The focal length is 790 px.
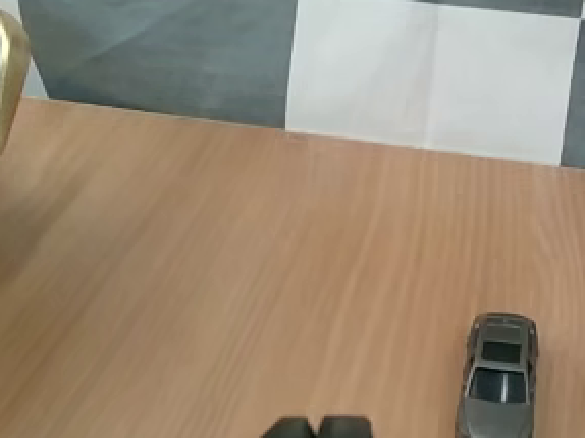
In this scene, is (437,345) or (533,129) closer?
(437,345)

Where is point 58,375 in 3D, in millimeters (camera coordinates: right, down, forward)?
(-85, 58, 305)

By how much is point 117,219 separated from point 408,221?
0.454 ft

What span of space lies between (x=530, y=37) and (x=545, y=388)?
210 millimetres

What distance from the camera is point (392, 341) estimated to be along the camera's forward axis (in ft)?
1.031

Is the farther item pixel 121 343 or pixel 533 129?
pixel 533 129

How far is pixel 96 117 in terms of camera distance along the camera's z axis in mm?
474

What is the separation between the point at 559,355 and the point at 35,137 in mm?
304

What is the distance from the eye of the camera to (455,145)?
1.442 feet

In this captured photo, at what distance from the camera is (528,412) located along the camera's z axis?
259mm

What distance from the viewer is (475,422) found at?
0.259m

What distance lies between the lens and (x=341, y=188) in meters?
0.409

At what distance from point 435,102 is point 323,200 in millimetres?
93

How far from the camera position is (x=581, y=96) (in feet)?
1.372

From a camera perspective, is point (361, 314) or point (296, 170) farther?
point (296, 170)

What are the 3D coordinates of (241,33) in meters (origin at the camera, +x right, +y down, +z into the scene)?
(-0.027, -0.105, 0.457)

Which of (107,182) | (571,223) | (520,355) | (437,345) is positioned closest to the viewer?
(520,355)

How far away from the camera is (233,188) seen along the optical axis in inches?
16.16

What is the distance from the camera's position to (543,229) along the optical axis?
377 millimetres

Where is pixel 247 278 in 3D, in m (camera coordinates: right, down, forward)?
(-0.018, 0.026, 0.350)

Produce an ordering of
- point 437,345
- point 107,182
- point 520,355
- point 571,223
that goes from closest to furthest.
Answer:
1. point 520,355
2. point 437,345
3. point 571,223
4. point 107,182

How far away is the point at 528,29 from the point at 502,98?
0.131 ft

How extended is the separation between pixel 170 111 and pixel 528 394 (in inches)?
11.32
